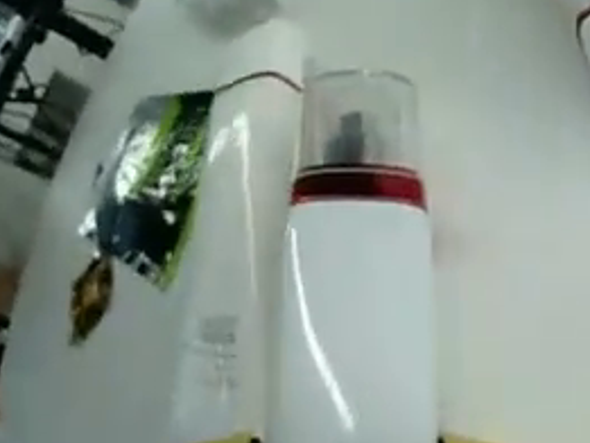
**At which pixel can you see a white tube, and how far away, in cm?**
[231, 265], 18.6 cm

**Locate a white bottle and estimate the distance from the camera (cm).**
[356, 407], 9.3 cm

